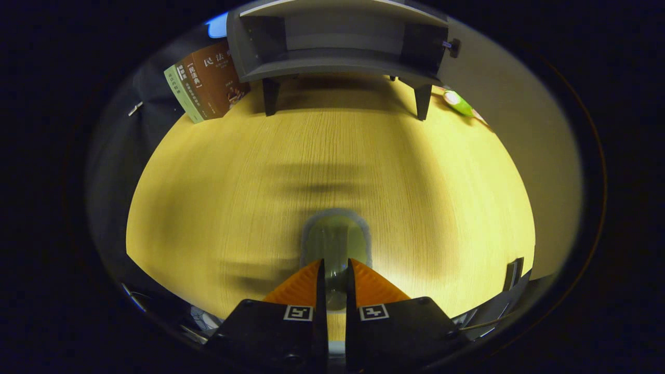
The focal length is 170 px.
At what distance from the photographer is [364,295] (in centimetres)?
8.8

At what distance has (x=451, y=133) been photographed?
306 mm

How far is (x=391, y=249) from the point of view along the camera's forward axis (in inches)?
7.91

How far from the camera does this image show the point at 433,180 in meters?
0.248

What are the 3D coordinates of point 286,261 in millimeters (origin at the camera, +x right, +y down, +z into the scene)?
(-63, 97, 192)

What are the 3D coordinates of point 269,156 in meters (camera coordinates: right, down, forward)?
(-0.113, -0.072, 0.263)

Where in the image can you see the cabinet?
[337, 47]

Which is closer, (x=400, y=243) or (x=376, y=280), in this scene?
(x=376, y=280)

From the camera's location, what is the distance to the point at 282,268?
18.7 centimetres

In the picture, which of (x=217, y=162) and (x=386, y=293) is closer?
(x=386, y=293)

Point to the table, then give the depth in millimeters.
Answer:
(208,208), 220 millimeters

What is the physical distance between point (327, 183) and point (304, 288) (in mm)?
170

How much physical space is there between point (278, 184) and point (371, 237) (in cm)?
15.5

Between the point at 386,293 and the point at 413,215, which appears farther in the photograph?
the point at 413,215

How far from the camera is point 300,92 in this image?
0.353 meters

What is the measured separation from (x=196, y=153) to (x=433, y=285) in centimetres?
51.9

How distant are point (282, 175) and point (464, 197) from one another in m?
0.305

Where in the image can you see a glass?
(336, 236)

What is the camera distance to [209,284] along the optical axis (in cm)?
16.5

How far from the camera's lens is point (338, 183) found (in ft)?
0.792
